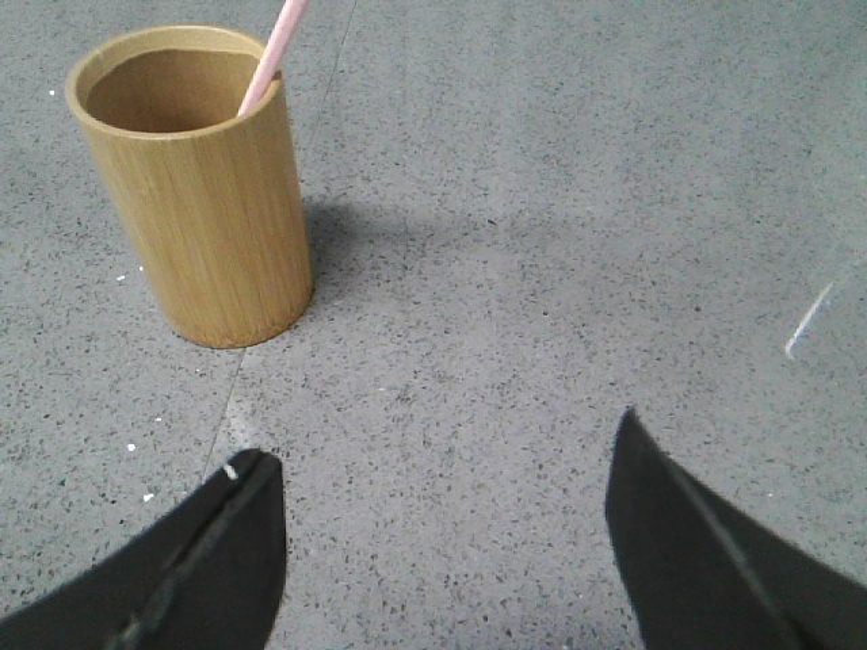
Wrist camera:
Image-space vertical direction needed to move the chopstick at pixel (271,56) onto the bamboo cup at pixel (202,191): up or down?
down
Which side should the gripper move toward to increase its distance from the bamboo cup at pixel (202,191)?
right
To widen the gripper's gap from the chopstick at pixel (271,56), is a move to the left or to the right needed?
right
